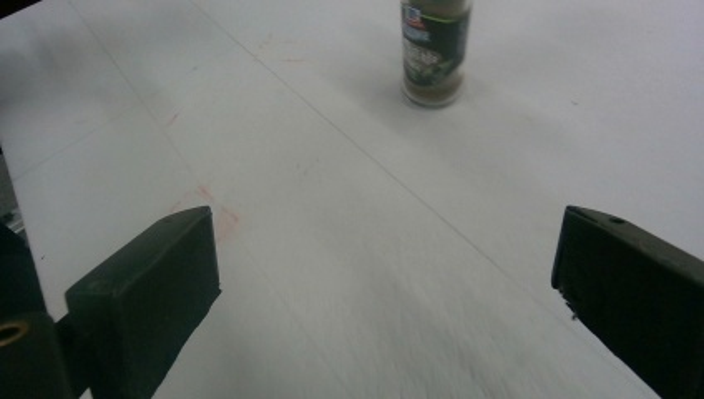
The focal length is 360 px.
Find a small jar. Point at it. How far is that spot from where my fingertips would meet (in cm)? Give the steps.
Where the fingertips would meet: pixel (379, 220), depth ≈ 11.2 cm
Small jar: pixel (434, 19), depth ≈ 18.9 cm
Forward = object depth - fingertip depth = 18.9 - 11.2 = 7.7 cm
Right of the fingertips ≈ 3.5 cm
Down from the fingertips ≈ -10.1 cm
Straight-line distance = √(forward² + right² + down²) = √(7.7² + 3.5² + (-10.1)²) = 13.2 cm
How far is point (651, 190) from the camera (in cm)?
18.8
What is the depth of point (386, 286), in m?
0.18
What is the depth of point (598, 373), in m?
0.15
